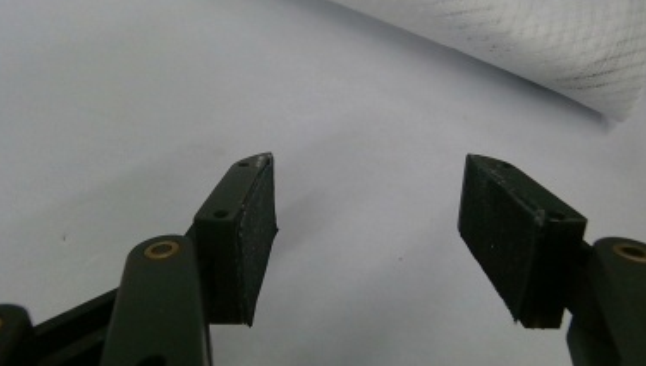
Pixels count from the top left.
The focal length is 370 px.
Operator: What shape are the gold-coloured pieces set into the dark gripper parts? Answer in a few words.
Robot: Round, like rings
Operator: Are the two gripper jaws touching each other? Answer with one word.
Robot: No
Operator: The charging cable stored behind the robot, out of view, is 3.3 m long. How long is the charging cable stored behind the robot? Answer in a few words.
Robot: 3.3 m
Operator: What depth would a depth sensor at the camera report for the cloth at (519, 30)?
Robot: 159 millimeters
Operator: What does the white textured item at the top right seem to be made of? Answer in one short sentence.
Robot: It seems to be made of fabric or a paper towel material.
